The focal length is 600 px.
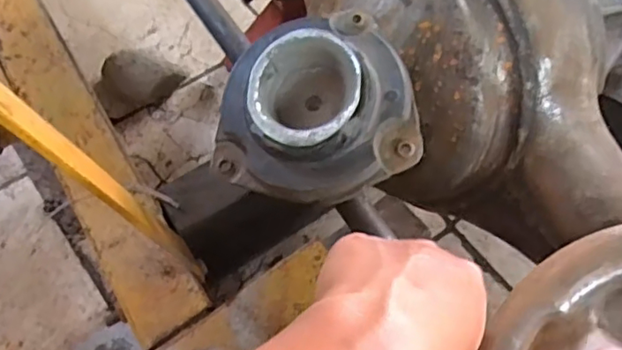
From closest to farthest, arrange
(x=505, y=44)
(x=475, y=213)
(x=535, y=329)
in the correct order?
(x=535, y=329) → (x=505, y=44) → (x=475, y=213)

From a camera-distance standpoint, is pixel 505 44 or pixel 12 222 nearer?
pixel 505 44

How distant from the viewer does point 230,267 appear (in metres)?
0.604

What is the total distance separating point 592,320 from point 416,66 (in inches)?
7.98

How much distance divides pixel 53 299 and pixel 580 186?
597 mm

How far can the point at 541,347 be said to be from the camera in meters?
0.357

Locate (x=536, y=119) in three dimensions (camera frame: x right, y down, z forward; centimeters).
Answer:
(15.6, -3.8, 41.0)

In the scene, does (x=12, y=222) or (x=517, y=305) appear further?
(x=12, y=222)

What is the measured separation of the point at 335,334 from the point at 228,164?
0.207 metres

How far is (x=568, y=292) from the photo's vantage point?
14.19 inches

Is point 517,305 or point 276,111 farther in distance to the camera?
point 276,111

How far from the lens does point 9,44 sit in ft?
2.238

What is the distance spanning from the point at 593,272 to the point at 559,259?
21mm

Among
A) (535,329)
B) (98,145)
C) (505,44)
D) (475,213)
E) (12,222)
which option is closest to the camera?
(535,329)

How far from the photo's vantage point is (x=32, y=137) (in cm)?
30.9

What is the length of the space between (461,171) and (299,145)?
144mm

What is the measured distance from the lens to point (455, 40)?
40.2cm

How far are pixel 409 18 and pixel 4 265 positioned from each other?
1.926ft

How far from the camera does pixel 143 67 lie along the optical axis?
2.646ft

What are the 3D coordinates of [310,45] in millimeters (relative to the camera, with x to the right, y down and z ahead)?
(0, -85, 392)

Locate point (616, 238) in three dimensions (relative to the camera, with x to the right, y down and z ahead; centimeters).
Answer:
(19.2, 4.0, 37.3)

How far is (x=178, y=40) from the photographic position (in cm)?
88.9

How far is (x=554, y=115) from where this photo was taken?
1.348 feet
